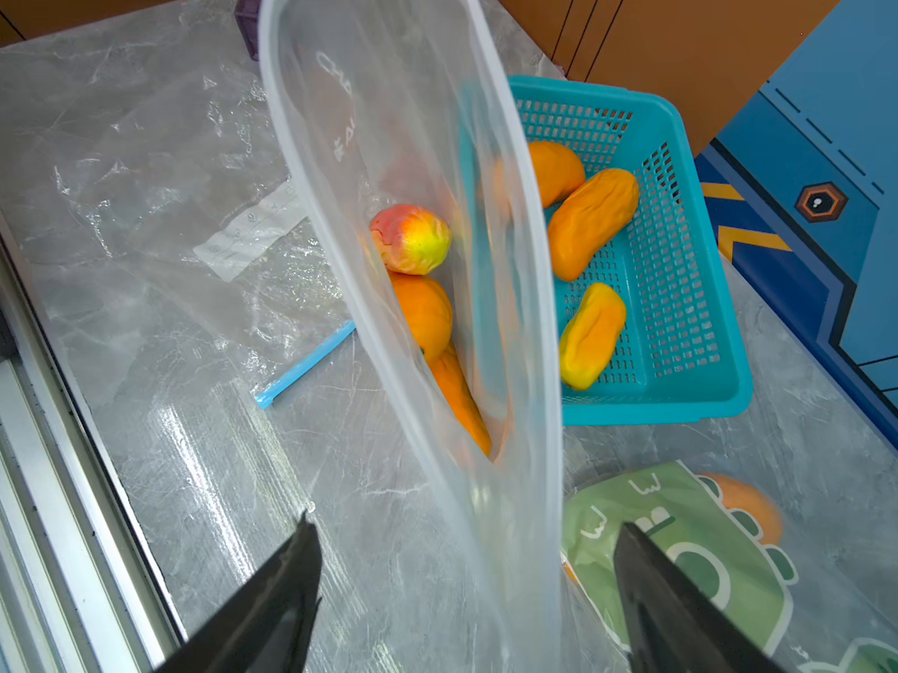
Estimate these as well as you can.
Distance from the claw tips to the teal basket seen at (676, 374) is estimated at 38.2 cm.
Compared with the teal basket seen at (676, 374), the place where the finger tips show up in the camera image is lower.
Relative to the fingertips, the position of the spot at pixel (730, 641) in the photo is lower.
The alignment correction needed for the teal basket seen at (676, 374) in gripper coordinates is 22.1 cm right and 13.4 cm down.
